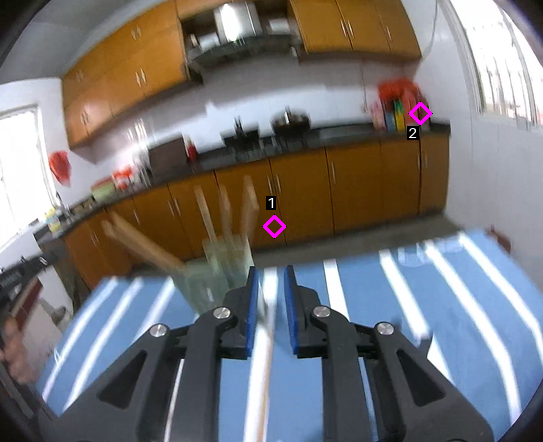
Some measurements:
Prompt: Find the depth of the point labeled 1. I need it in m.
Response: 1.6 m

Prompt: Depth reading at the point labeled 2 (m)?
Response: 1.3 m

